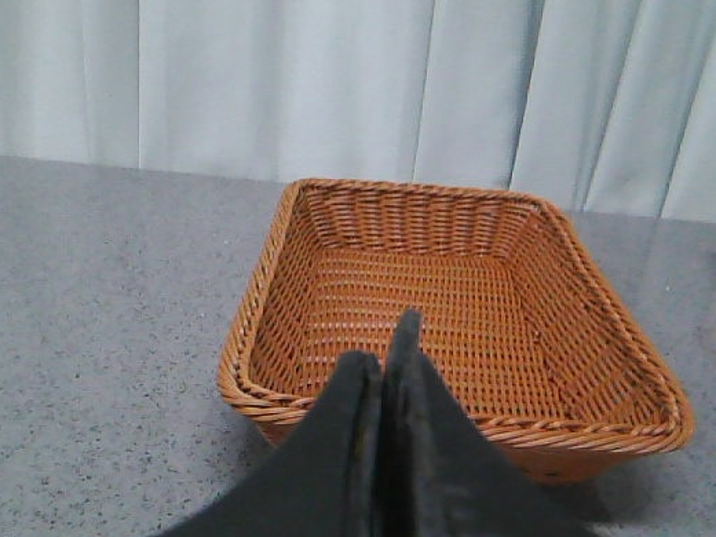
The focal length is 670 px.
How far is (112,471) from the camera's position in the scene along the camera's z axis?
368 millimetres

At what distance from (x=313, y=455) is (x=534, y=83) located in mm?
716

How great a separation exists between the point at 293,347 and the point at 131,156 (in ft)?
1.47

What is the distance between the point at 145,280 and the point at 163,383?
0.14m

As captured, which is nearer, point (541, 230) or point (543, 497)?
point (543, 497)

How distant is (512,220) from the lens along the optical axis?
2.010 ft

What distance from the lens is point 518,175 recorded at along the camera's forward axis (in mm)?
785

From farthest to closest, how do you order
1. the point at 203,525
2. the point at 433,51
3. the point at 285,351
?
the point at 433,51 → the point at 285,351 → the point at 203,525

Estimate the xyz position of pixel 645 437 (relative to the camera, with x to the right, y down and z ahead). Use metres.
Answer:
(0.138, 0.081, 0.323)

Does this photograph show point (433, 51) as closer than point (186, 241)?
No

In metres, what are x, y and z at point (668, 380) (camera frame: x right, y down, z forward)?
(0.170, 0.062, 0.367)

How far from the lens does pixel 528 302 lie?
21.23 inches

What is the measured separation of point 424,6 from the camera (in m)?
0.71

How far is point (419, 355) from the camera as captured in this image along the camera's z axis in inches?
4.60

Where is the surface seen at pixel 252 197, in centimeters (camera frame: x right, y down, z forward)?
(-11.6, -7.8, 75.0)

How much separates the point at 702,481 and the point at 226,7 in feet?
2.03

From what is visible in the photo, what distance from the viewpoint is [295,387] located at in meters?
0.42

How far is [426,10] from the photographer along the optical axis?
708 millimetres

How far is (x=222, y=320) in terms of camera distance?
0.51 m

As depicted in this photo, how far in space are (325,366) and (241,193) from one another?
1.166 ft

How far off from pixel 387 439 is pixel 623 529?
0.30m

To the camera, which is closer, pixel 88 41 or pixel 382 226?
pixel 382 226

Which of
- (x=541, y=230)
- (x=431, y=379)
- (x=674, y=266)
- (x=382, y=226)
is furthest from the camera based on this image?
(x=674, y=266)
